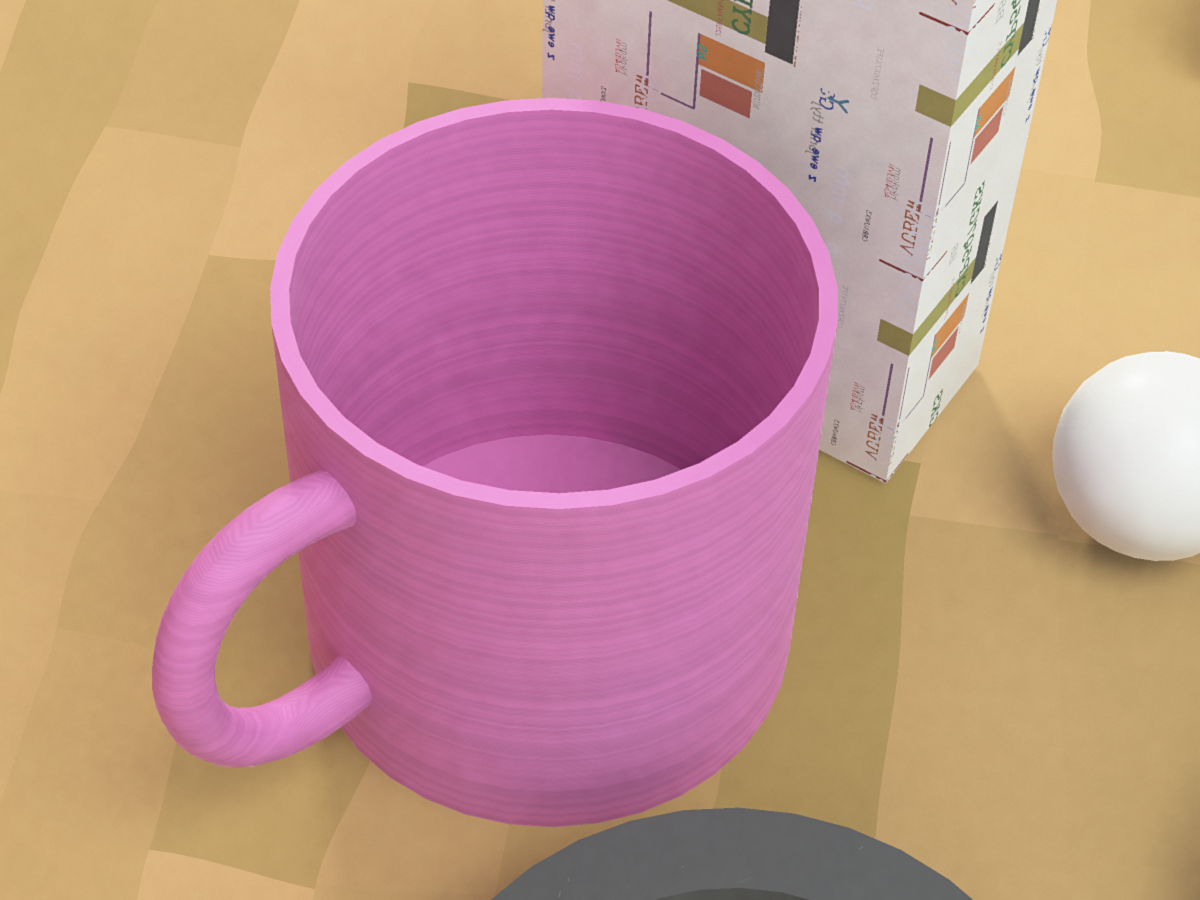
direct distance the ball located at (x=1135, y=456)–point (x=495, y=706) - 129mm.
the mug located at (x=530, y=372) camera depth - 461mm.
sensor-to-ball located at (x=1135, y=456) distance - 437mm.
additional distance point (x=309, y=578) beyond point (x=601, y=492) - 56mm.
